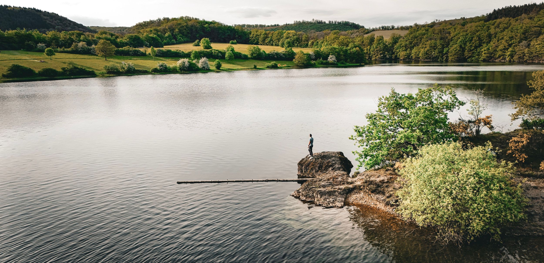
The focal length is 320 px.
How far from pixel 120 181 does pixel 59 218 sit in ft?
24.8

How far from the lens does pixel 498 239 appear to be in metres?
20.2

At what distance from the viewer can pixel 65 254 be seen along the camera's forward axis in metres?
20.1

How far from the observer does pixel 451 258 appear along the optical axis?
19.1 m

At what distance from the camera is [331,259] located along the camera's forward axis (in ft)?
64.1

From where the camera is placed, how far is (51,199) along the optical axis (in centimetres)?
2788

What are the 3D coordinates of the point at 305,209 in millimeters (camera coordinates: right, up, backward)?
(2720, -6328, -25906)

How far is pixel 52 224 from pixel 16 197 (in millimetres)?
7664

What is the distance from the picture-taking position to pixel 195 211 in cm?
2559

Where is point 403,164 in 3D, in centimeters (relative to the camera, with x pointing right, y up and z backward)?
(1020, -256, -2483)

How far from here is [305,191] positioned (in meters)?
28.4

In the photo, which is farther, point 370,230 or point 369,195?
point 369,195

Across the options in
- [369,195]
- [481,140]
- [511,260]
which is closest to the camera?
[511,260]

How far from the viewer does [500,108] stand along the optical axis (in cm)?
5909

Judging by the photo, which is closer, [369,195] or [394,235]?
[394,235]

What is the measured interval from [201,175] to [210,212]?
8453 mm

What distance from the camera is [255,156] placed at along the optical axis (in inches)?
1531

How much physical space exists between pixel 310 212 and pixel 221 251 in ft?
26.8

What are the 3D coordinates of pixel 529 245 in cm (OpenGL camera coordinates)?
(1612, -711, -2006)

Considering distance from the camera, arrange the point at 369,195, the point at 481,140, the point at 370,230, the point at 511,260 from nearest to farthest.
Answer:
the point at 511,260, the point at 370,230, the point at 369,195, the point at 481,140

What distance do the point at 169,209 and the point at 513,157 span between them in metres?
34.5

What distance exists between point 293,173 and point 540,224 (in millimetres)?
20021

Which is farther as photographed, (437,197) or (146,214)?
(146,214)
